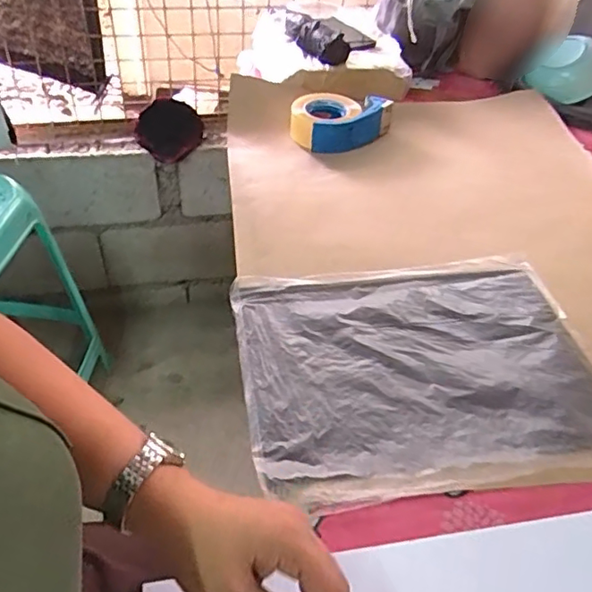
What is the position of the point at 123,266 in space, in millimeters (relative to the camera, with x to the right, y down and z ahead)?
(-461, -79, 1496)

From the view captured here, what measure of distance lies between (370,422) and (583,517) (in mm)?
193

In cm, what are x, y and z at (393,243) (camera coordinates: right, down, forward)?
(13.4, -7.4, 78.2)

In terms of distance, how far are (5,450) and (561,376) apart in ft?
1.811

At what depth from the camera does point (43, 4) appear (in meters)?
1.066

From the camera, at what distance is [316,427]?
22.39 inches

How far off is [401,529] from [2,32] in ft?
3.770

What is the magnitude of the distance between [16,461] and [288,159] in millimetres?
720

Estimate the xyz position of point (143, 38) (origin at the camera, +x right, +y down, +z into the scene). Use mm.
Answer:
(-323, -546, 1141)

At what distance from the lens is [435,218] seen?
2.667 feet

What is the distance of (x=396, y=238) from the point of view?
0.789m

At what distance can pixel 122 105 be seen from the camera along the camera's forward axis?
1.238 metres

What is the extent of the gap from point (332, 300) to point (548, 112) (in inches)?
25.48

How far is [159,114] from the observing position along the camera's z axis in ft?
4.152

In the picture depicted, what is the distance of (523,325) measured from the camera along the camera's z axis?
67.6cm

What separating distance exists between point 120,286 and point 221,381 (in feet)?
1.290

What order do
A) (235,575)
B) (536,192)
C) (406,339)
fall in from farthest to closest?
(536,192) > (406,339) > (235,575)

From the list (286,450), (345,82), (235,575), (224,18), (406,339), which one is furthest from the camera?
(224,18)

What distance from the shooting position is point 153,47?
1164 millimetres

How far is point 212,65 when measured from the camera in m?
1.196

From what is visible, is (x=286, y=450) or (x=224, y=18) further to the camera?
(x=224, y=18)

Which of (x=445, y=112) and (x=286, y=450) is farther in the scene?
(x=445, y=112)

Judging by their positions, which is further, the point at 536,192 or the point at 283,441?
the point at 536,192
